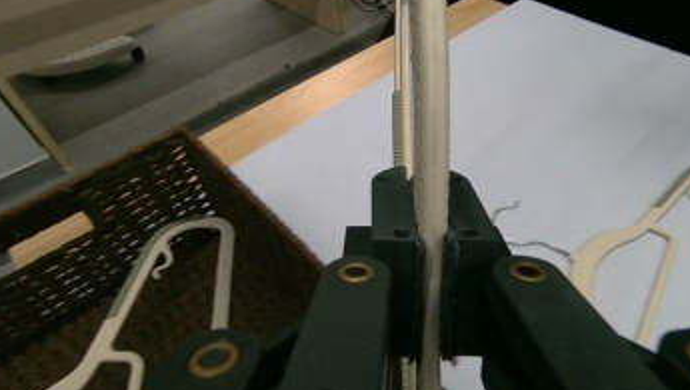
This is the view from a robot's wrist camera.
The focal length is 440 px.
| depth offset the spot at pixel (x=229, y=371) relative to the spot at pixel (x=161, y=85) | -161 cm |
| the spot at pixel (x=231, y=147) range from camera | 54 cm |
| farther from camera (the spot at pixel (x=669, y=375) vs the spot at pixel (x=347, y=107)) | the spot at pixel (x=347, y=107) |
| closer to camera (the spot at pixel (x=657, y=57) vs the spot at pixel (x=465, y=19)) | the spot at pixel (x=657, y=57) |
